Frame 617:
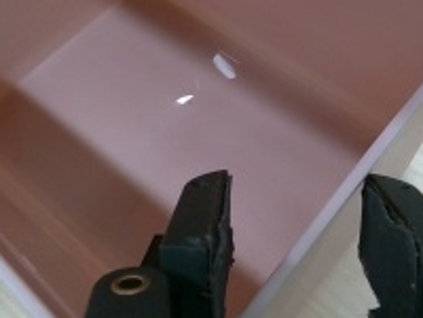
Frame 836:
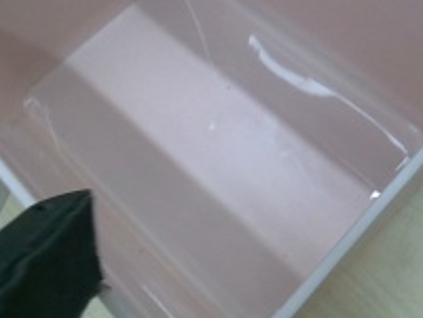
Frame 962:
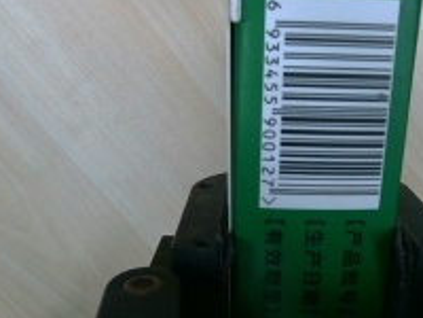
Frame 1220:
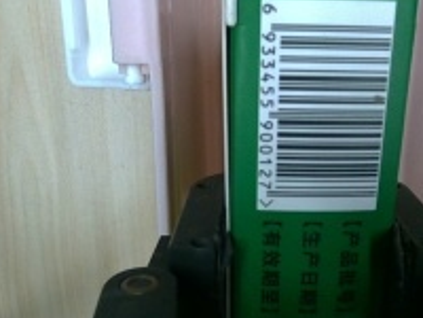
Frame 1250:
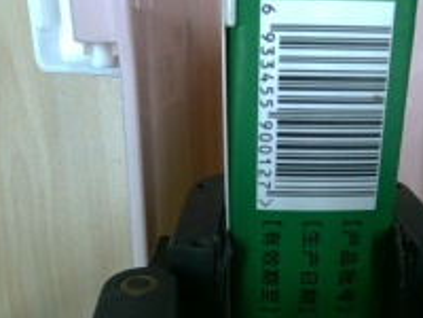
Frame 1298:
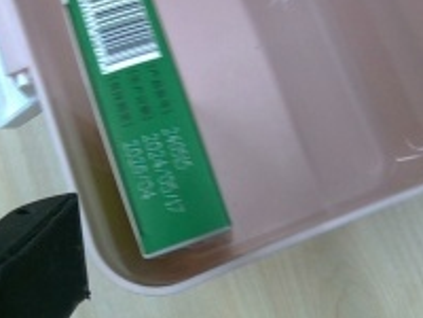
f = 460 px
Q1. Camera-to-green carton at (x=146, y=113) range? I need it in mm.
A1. In camera coordinates, the green carton at (x=146, y=113) has a depth of 148 mm.

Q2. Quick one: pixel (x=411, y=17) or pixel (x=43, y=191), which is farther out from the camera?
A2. Of the pair pixel (x=43, y=191) and pixel (x=411, y=17), the one farther out is pixel (x=43, y=191).

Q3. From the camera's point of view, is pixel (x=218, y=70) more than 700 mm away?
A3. no

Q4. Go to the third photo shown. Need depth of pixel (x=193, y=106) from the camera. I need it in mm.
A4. The camera sees pixel (x=193, y=106) at a depth of 254 mm.

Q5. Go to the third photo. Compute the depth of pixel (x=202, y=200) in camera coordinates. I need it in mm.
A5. Pixel (x=202, y=200) appears at a camera distance of 92 mm.

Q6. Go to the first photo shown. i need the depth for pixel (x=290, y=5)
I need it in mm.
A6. From where the picture was taken, pixel (x=290, y=5) is about 222 mm away.

